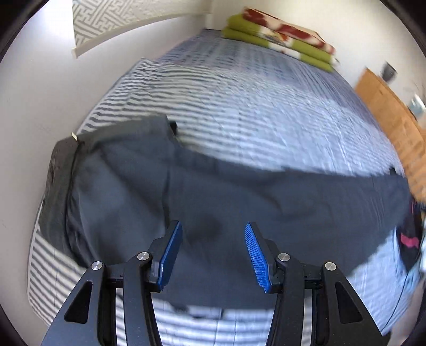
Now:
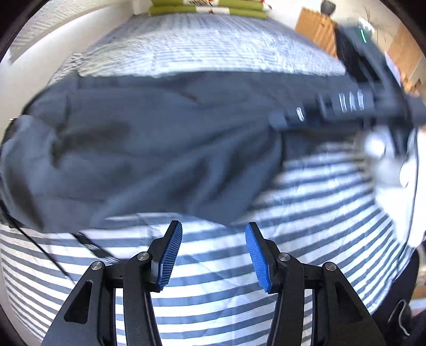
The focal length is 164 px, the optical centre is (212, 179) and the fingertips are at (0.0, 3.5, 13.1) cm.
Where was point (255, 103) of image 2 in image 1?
[319, 215]
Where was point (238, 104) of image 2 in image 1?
[307, 217]
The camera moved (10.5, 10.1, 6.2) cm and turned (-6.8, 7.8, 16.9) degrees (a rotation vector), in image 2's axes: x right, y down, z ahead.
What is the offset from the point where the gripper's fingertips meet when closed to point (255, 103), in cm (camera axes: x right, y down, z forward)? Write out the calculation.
Same point in image 1: (319, 215)
Lens distortion: too large to triangulate
Estimated depth ≈ 23.2 cm
Right of the camera ≈ 6.7 cm
Down from the camera ≈ -12.0 cm
From the fingertips = (right, down, depth) - fingertips = (6.7, -12.0, 23.2) - (0.0, 3.5, 13.1) = (6.7, -15.5, 10.1) cm
Would closing now pinch that exact spot? no
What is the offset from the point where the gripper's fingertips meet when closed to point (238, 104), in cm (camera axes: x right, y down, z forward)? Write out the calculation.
Same point in image 1: (307, 217)
Lens distortion: too large to triangulate
Estimated depth ≈ 22.5 cm
Right of the camera ≈ 3.8 cm
Down from the camera ≈ -11.2 cm
From the fingertips = (right, down, depth) - fingertips = (3.8, -11.2, 22.5) - (0.0, 3.5, 13.1) = (3.8, -14.7, 9.4) cm
Would closing now pinch that exact spot? no
